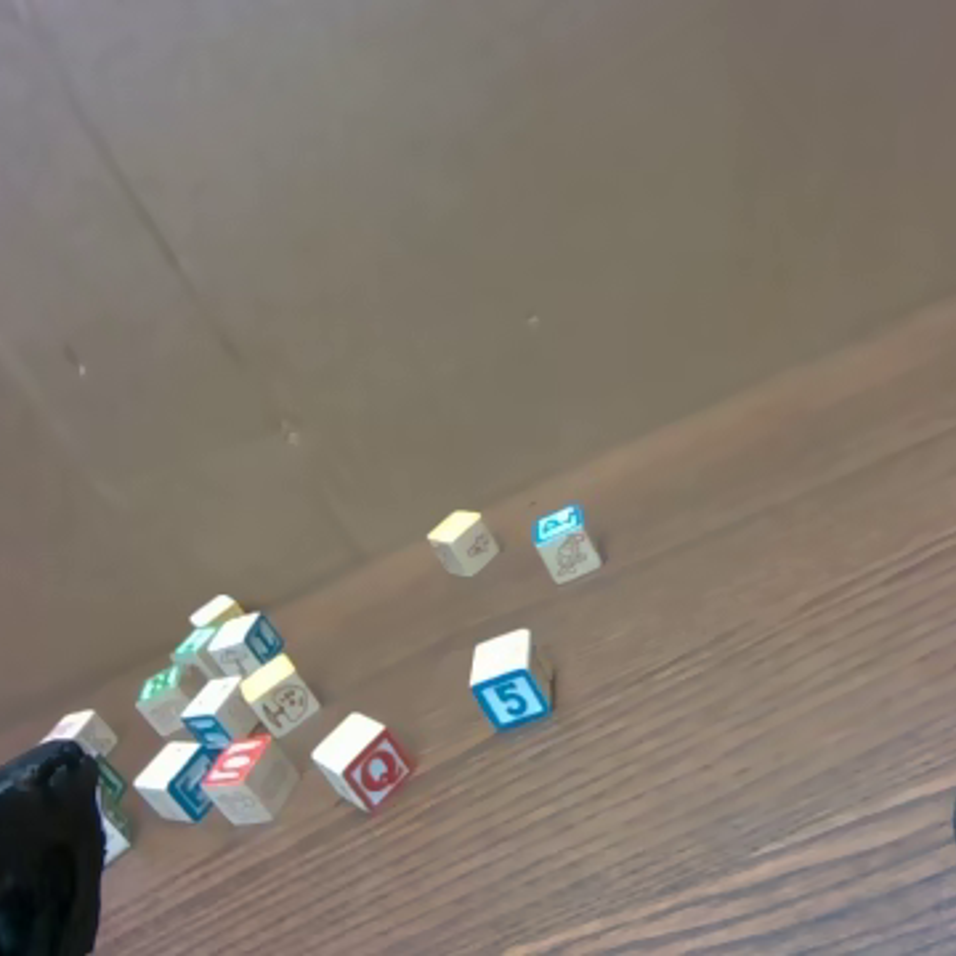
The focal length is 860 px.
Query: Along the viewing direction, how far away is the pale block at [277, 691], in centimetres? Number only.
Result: 49
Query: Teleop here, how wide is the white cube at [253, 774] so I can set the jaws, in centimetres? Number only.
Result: 4
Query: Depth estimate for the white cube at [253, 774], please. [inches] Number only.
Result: 17
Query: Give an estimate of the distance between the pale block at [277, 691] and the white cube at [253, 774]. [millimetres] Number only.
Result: 68
